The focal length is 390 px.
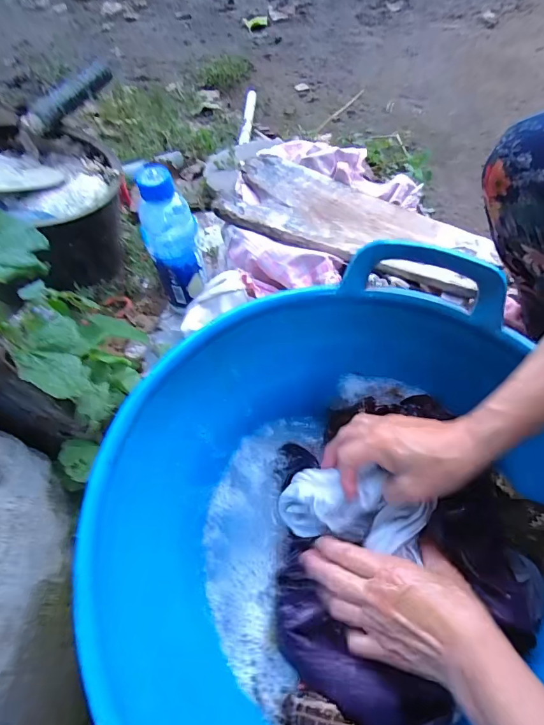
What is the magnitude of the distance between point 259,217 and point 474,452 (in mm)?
419

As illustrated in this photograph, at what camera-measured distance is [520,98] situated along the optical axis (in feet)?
3.364

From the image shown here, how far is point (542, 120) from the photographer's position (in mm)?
333

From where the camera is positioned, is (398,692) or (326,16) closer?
(398,692)

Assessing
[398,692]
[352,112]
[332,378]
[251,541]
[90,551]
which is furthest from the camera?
[352,112]

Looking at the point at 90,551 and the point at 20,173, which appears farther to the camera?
the point at 20,173

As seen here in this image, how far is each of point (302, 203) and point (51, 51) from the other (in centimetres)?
137.4

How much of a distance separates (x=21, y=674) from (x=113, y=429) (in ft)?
0.638

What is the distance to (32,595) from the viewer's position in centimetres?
32.2

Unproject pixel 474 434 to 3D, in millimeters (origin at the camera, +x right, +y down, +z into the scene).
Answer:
(150, 53, 293)

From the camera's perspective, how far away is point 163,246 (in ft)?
1.621

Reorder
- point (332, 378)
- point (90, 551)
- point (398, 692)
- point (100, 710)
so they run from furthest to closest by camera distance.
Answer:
point (332, 378)
point (398, 692)
point (90, 551)
point (100, 710)

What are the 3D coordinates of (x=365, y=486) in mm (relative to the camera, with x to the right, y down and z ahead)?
(82, 108, 344)

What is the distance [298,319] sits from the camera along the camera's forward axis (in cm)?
39.4

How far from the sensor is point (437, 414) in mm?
403

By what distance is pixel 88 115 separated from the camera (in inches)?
40.18

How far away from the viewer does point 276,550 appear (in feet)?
1.255

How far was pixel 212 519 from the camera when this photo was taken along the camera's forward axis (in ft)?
1.357

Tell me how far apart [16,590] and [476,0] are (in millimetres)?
2019

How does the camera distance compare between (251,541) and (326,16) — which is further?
(326,16)

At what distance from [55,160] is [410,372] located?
58.5 centimetres

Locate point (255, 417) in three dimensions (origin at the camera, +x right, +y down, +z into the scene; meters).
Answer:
(-0.018, 0.062, 0.445)

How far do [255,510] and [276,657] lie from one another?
124 mm
